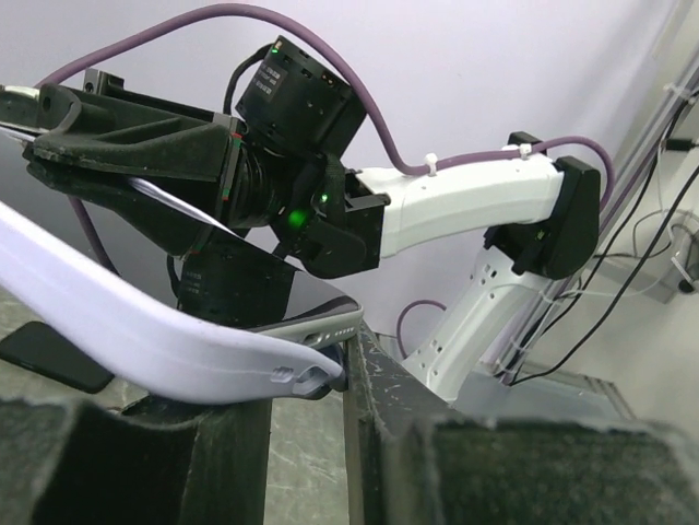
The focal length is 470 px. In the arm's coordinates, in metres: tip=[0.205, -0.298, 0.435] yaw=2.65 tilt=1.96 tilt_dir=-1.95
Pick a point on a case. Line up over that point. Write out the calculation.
Case: pixel (68, 296)
Going straight down, the gripper lands: below the picture
Error right in the picture ≈ -0.044 m
Error up in the picture ≈ -0.064 m, after correcting for the viewing angle (in raw pixels, the point is above the landing spot)
Picture right, in the arm's axes = (cos(yaw), sin(yaw)) = (cos(2.65), sin(2.65)) = (-0.882, 0.472)
Picture up, in the arm's axes = (-sin(yaw), cos(yaw)) = (-0.472, -0.882)
Move = error right * picture right + error up * picture up = -0.044 * (-0.882, 0.472) + (-0.064) * (-0.472, -0.882) = (0.069, 0.036) m
New position = tip + move = (0.205, -0.298) + (0.069, 0.036) = (0.274, -0.262) m
Distance to move = sqrt(0.069^2 + 0.036^2) = 0.078 m
Lined up before the move (within 0.02 m)? 0.078 >= 0.02, so no
